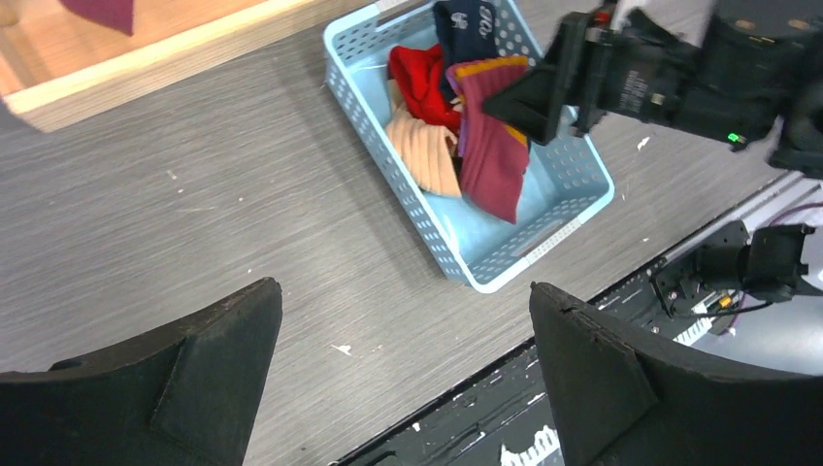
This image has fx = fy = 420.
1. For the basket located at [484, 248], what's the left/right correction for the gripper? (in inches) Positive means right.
3.5
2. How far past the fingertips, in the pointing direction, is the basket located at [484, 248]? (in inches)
8.9
